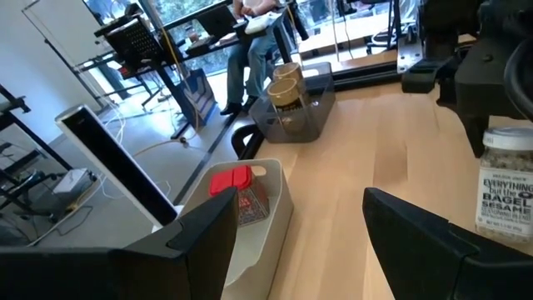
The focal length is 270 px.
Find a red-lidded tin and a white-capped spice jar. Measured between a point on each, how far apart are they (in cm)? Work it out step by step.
Red-lidded tin: pixel (237, 177), depth ~ 39.2 cm
White-capped spice jar: pixel (504, 224), depth ~ 25.9 cm
Difference in the image plane ~ 27.6 cm
Depth difference = 39.2 - 25.9 = 13.3 cm
Distance = sqrt(difference in the image plane**2 + depth difference**2) = sqrt(27.6**2 + 13.3**2) = 30.6 cm
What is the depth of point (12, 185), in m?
2.753
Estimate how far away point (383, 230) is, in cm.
8.9
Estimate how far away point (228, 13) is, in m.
2.178
